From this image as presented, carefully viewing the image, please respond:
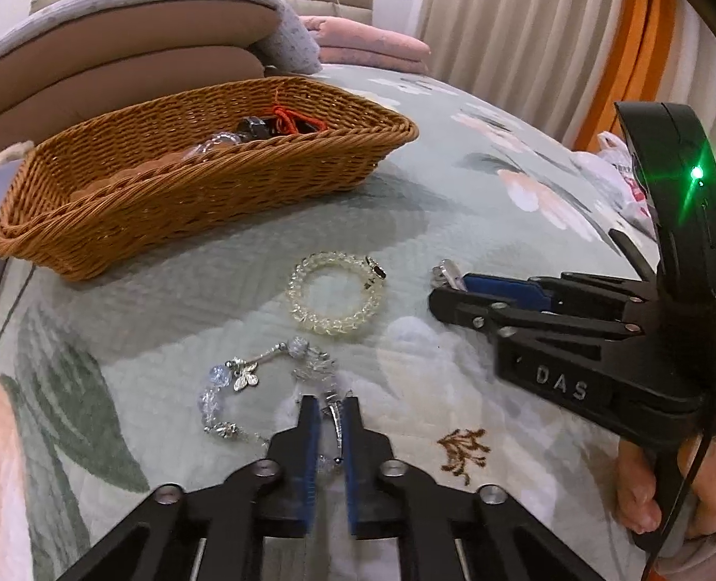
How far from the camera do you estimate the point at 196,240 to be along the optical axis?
0.583 feet

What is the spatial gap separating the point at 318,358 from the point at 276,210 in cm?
11.9

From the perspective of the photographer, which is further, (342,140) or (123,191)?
(342,140)

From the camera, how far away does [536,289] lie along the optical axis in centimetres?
15.1

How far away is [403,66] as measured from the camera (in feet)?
4.015

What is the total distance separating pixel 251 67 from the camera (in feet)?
1.594

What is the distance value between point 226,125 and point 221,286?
0.670ft

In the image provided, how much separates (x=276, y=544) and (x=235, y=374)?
0.236ft

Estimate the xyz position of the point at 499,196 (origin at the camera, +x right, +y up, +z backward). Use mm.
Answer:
(158, 107, -321)

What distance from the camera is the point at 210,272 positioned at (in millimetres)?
163

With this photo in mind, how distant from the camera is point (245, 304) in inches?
6.03

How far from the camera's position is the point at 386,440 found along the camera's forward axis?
0.093m

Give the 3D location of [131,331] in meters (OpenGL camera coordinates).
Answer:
(-0.110, -0.018, -0.126)

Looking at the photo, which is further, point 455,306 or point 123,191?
point 455,306

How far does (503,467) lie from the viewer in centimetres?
11.9

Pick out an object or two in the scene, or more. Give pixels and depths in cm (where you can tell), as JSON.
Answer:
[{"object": "clear bead bracelet", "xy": [336, 295]}, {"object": "wicker basket", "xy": [173, 203], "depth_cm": 14.0}, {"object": "floral quilt", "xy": [442, 228], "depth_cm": 23.9}, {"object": "orange cord", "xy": [287, 117]}, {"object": "silver charm bracelet", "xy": [261, 383]}]

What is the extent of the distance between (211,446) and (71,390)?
7.7cm

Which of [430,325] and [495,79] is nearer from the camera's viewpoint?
[430,325]
